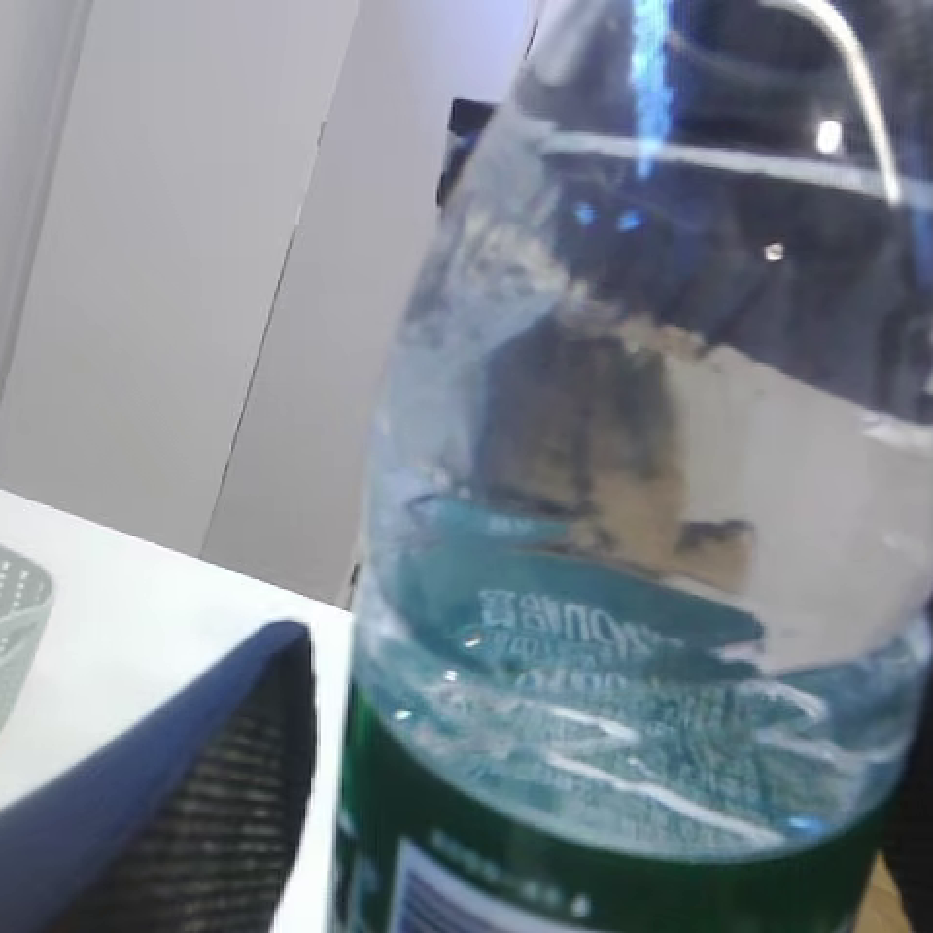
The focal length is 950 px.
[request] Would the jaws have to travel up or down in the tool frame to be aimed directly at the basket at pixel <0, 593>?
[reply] down
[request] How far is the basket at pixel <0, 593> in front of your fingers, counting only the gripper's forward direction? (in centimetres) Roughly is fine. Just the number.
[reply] 30
